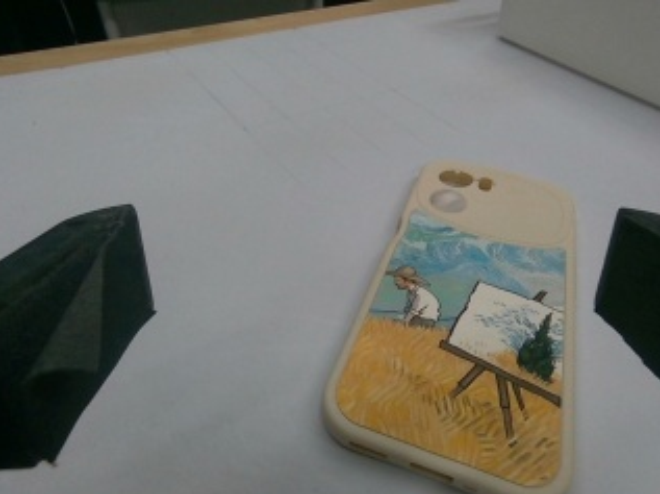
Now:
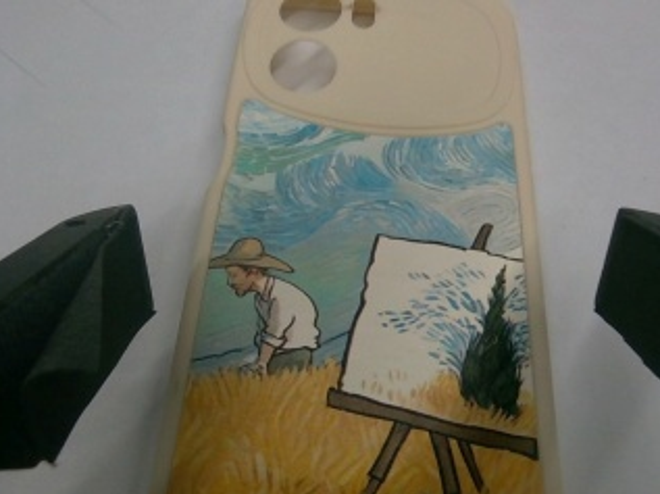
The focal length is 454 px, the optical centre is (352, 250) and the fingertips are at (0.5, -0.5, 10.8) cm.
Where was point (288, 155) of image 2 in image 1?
[434, 236]
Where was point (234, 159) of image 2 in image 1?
[405, 232]
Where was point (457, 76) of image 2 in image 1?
[535, 222]
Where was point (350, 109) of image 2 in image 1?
[472, 224]
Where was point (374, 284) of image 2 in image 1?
[473, 301]
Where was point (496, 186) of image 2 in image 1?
[552, 275]
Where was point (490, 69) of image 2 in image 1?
[556, 223]
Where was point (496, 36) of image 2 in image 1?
[562, 209]
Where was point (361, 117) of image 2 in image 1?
[477, 229]
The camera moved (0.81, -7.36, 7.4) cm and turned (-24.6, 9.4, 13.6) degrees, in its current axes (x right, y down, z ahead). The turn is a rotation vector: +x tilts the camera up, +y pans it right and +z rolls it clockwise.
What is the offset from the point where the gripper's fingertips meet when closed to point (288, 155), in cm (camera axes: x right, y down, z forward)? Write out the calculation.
Match in image 1: (434, 236)
Lens distortion: small
Corrected for the turn = (434, 236) rotated by (24.6, -9.4, -13.6) degrees = (332, 16)
Disparity in y = 16 - 155 = -139 px
Pixels from centre = 16 - 250 = -234 px
Depth = (focal length × move down - pixels from centre × move ahead) / disparity = (454 × (-7.36) - (-234) × 7.4) / (-139) = (-3341.44 - (-1731.6)) / (-139) = -1609.84 / (-139) = 11.6 cm
Right of the camera = (x - centre x) × depth / focal length = (288 - 352) × 11.6 / 454 = -1.6 cm
Down from the camera = (y - centre y) × depth / focal length = (155 - 250) × 11.6 / 454 = -2.4 cm
Offset = (right, down, depth) - fingertips = (-1.6, -2.4, 11.6) - (0.5, -0.5, 10.8) = (-2.1, -1.9, 0.8) cm
If I closed now, would that point be between the fingertips? maybe
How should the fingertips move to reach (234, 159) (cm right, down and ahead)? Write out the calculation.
Match in image 1: (405, 232)
Lens distortion: small
Corrected for the turn = (405, 232) rotated by (24.6, -9.4, -13.6) degrees = (300, 17)
Disparity in y = 17 - 159 = -142 px
Pixels from centre = 17 - 250 = -233 px
Depth = (focal length × move down - pixels from centre × move ahead) / disparity = (454 × (-7.36) - (-233) × 7.4) / (-142) = (-3341.44 - (-1724.2)) / (-142) = -1617.24 / (-142) = 11.4 cm
Right of the camera = (x - centre x) × depth / focal length = (234 - 352) × 11.4 / 454 = -3.0 cm
Down from the camera = (y - centre y) × depth / focal length = (159 - 250) × 11.4 / 454 = -2.3 cm
Offset = (right, down, depth) - fingertips = (-3.0, -2.3, 11.4) - (0.5, -0.5, 10.8) = (-3.5, -1.8, 0.6) cm
If I closed now, would that point be between the fingertips? maybe
